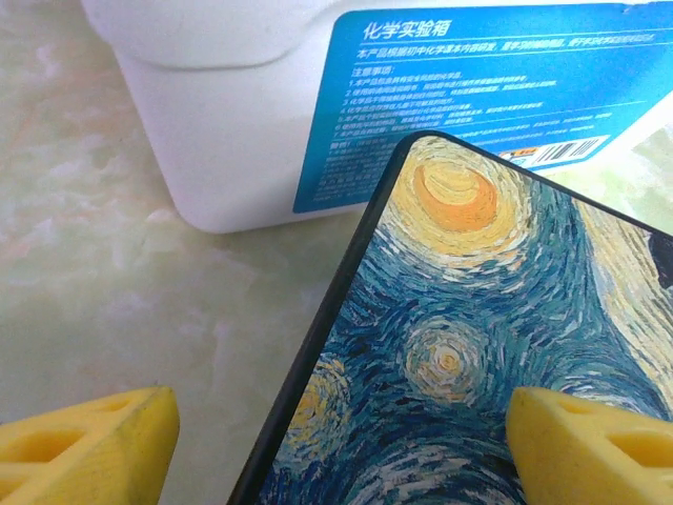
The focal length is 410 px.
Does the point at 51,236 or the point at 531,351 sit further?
the point at 51,236

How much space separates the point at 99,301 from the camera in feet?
0.56

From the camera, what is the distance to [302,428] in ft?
0.28

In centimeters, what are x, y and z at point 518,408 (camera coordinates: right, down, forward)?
(3.8, 3.2, 8.4)

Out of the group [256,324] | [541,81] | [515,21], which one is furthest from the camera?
[256,324]

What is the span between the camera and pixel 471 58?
0.426 ft

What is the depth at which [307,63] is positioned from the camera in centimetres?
11.0

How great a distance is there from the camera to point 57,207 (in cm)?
18.6

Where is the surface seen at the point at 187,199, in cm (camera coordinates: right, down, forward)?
(-6.0, -2.1, 16.6)

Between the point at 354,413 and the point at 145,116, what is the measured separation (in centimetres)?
10.5

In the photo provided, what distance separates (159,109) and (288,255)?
94 mm

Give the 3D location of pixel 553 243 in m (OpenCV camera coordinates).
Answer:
(0.063, -0.003, 0.120)

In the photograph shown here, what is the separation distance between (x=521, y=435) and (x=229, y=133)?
0.11m

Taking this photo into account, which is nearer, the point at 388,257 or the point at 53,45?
the point at 388,257

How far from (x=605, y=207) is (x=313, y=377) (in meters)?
0.11

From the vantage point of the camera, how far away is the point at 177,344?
0.17 m

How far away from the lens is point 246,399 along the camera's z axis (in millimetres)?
163

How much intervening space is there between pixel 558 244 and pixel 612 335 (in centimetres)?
2.8

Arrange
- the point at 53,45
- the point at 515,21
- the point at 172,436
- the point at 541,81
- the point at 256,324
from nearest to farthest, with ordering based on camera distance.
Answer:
the point at 172,436, the point at 515,21, the point at 541,81, the point at 256,324, the point at 53,45

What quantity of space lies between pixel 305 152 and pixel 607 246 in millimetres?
101

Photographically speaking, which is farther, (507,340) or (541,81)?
(541,81)

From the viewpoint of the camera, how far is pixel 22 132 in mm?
202

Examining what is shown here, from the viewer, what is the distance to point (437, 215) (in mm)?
117
